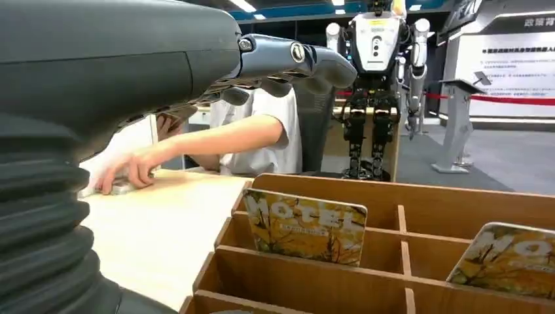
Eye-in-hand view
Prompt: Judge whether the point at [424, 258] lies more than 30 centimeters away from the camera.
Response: No.

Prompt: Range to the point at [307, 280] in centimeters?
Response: Approximately 13.4 centimeters.

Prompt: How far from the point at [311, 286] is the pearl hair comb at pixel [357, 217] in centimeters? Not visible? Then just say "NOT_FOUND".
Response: NOT_FOUND

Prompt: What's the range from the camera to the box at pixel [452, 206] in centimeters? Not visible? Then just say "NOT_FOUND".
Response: Approximately 15.5 centimeters.

